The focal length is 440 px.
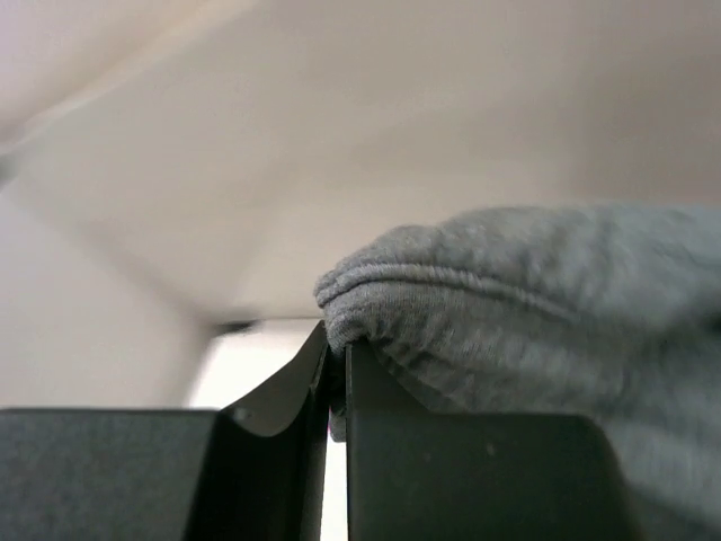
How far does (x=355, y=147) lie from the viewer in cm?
47.3

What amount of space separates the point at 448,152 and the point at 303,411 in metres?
0.413

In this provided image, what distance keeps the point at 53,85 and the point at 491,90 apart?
50.8 cm

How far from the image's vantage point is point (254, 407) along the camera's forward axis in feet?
0.250

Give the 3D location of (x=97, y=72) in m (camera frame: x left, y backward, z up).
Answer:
(0.292, -0.485, 0.231)

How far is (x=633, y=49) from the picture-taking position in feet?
1.035

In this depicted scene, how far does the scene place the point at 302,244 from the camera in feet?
2.218

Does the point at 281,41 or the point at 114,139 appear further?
the point at 114,139

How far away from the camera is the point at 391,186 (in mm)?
513

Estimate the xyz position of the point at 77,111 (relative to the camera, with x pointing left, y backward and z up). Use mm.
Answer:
(355, -547, 213)

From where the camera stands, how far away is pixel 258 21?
37.9 centimetres

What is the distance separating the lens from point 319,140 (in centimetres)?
47.9

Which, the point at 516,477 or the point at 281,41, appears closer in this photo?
the point at 516,477

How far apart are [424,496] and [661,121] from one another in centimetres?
43.2

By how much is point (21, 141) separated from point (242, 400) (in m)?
0.774

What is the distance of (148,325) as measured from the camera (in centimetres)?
98.3

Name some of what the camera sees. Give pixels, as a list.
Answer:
- shorts (530, 293)

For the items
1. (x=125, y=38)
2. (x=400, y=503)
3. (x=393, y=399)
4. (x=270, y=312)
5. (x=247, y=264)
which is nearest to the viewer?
(x=400, y=503)
